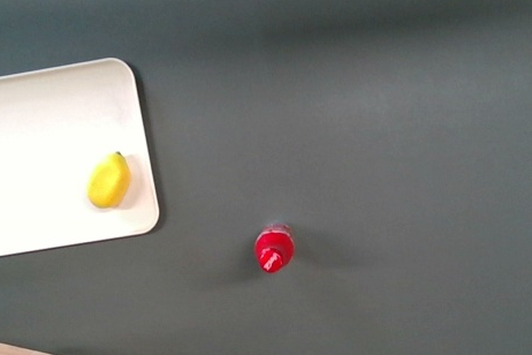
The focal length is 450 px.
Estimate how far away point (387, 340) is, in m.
0.713
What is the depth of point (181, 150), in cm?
68.1
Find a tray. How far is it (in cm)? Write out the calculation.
Location: (7, 149)
Edges: (13, 75), (43, 248)
Size in pixels = sqrt((43 - 13)^2 + (248 - 75)^2) = 176 px
Actual size: about 26.8 cm
Distance from the camera = focal length * actual size / size in pixels = 450 * 26.8 / 176 = 68.5 cm
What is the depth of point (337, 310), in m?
0.708
